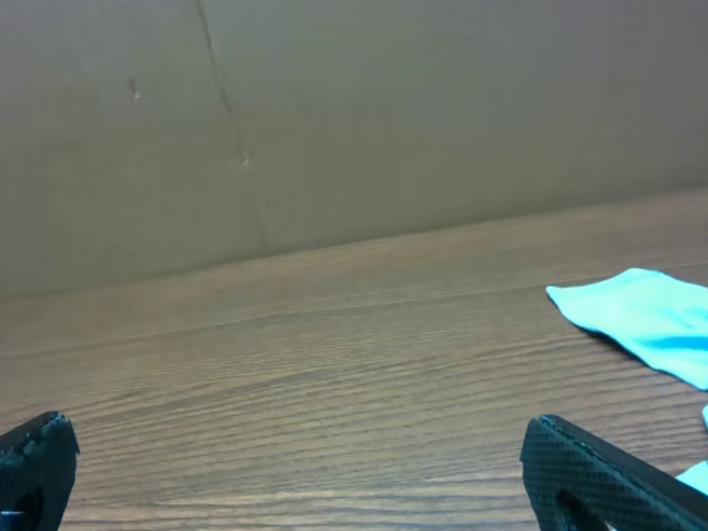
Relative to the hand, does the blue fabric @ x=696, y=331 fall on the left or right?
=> Right.
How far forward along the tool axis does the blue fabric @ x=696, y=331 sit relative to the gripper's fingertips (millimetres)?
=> ~215 mm.
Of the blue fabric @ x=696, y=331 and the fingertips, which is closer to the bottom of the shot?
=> The fingertips.
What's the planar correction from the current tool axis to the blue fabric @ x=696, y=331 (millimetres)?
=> 280 mm right, 111 mm down.
